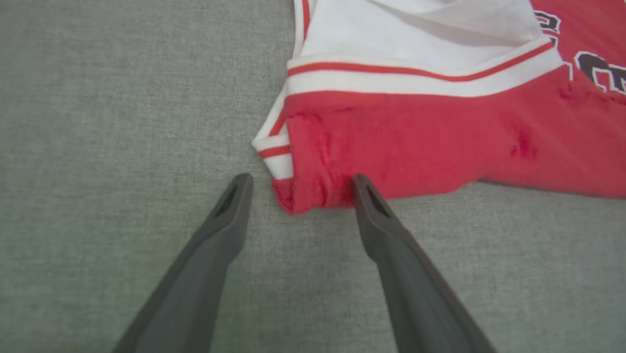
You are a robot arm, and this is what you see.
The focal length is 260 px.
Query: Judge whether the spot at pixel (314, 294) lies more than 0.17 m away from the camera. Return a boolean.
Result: false
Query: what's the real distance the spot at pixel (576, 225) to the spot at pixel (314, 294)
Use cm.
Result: Roughly 14.5 cm in a straight line.
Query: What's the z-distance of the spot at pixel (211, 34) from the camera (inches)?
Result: About 4.7 in from the camera.
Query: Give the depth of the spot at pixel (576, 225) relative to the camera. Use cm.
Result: Looks like 13.3 cm.
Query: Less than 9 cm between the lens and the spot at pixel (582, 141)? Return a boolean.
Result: false
